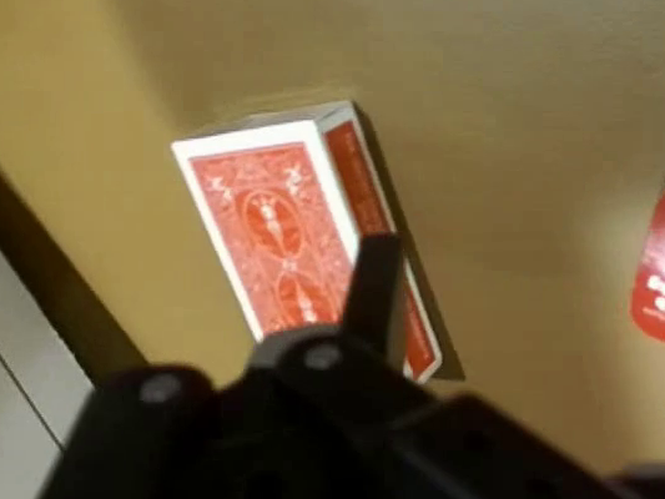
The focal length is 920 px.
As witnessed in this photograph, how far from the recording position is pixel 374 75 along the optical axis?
26.5 cm

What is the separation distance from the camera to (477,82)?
24.4 centimetres

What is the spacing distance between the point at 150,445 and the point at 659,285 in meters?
0.17

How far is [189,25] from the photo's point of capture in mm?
316

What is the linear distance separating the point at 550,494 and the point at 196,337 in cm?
37.3

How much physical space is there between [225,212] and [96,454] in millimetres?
206

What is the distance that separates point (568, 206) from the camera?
250 mm

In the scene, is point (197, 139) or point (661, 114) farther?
point (197, 139)

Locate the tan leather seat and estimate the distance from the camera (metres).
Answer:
[497,20], 0.230 metres

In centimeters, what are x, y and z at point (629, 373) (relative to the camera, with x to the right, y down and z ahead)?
(9.1, 3.9, 27.4)

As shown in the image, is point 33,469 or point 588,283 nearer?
point 588,283

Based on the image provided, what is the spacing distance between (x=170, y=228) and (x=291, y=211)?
0.428 feet

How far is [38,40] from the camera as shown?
39.4 centimetres

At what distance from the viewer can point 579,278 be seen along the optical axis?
0.862 ft

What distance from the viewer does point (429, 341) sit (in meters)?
0.30

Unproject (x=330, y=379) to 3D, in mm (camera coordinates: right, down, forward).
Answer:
(0, 16, 114)

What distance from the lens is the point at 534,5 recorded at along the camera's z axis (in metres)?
0.22

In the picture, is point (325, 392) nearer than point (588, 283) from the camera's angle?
Yes
